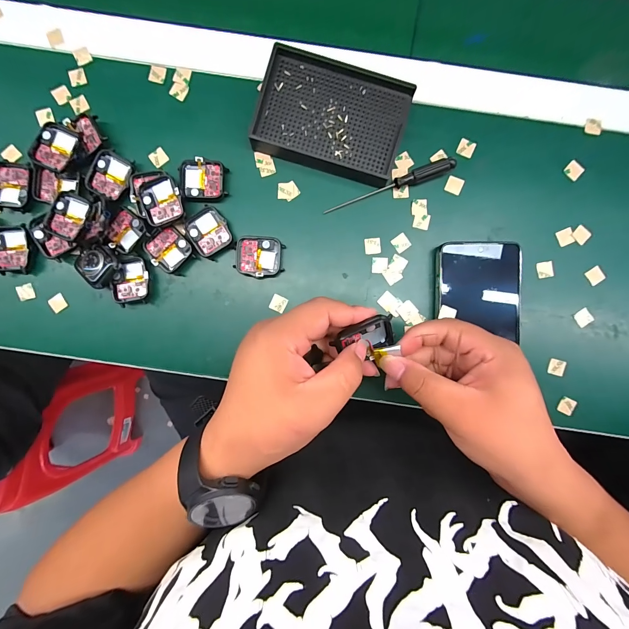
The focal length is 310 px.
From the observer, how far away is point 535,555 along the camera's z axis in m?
0.197

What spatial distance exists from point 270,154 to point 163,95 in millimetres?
121

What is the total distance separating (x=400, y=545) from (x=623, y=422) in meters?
0.275

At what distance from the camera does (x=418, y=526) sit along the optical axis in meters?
0.215

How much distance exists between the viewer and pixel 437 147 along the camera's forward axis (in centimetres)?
30.7

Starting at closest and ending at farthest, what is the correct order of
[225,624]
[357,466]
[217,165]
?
[225,624]
[357,466]
[217,165]

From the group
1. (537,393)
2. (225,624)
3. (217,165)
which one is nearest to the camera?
(225,624)

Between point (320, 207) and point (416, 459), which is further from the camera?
point (320, 207)

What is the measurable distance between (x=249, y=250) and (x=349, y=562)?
0.834 ft

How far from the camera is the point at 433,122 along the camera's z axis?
1.001 ft

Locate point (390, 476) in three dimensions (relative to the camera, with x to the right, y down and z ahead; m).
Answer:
(0.063, 0.135, 0.259)

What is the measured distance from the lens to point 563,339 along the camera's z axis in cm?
31.1

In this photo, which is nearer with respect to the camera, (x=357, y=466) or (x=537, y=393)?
(x=537, y=393)

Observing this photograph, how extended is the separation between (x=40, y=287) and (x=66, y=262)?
0.128ft

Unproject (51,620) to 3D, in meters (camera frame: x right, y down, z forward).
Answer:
(-0.166, 0.193, 0.197)

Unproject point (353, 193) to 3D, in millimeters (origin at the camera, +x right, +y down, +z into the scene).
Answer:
(38, -120, 308)

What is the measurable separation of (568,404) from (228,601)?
1.114 feet

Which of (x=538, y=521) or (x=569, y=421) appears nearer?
(x=538, y=521)

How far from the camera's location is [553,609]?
16.5cm

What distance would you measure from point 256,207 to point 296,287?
8.8 cm

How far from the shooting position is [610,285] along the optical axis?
31.0cm

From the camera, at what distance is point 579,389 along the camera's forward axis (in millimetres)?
309

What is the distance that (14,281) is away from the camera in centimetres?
31.4
